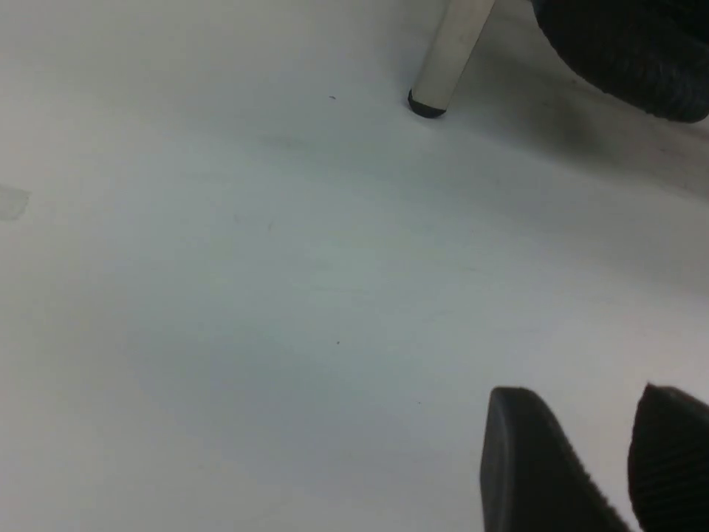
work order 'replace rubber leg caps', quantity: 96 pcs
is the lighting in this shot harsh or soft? soft and a bit dim
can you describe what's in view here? it's mostly a bare, pale surface with a few small specks and faint marks on it. at the top there's a light-coloured leg or post with a black tip, next to a dark rounded object in the corner. two dark gripper fingers poke in at the bottom right.
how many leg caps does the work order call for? 96 pcs
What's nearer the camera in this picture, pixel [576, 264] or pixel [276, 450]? pixel [276, 450]
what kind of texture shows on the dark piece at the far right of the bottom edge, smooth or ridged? ridged
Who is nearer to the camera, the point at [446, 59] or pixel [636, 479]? pixel [636, 479]
